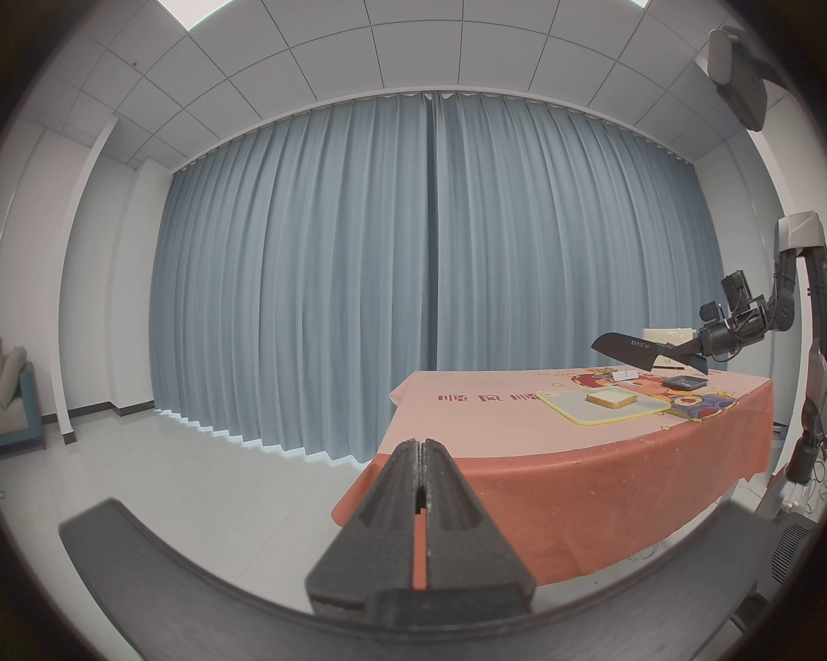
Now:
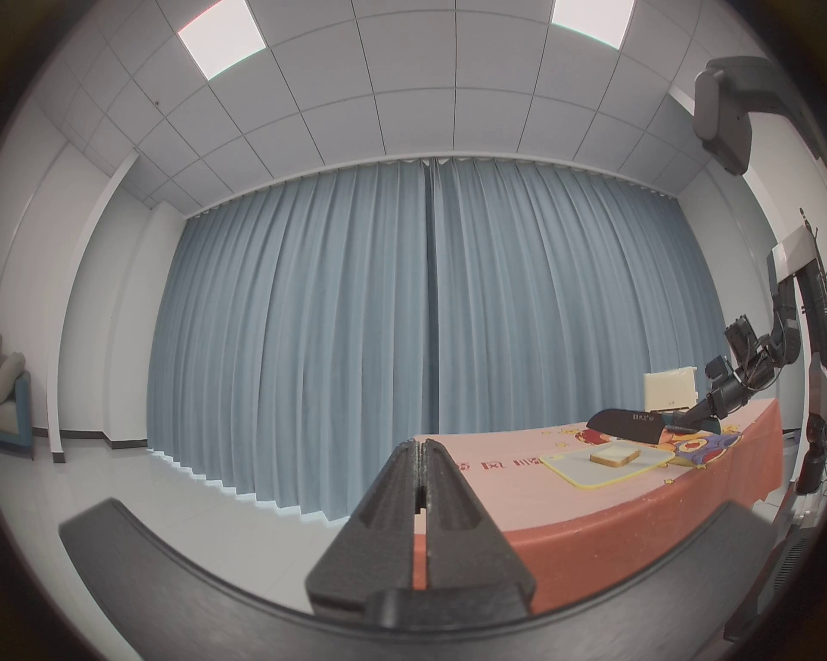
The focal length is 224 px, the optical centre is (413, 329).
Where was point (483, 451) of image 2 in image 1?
[480, 386]
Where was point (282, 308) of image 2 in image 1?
[277, 252]
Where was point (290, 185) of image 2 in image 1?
[280, 124]
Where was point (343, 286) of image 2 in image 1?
[339, 226]
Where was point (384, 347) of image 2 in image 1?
[383, 286]
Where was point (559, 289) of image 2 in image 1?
[564, 236]
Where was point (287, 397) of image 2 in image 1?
[287, 341]
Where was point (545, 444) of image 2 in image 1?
[541, 383]
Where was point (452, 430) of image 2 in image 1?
[450, 367]
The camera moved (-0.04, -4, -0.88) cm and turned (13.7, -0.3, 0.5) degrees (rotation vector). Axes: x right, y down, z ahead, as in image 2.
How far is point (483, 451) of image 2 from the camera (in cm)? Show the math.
In image 1: (480, 386)
Lens distortion: too large to triangulate
Estimated depth ≈ 53.6 cm
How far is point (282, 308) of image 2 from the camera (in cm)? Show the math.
In image 1: (277, 252)
Lens distortion: too large to triangulate
Estimated depth ≈ 147.7 cm
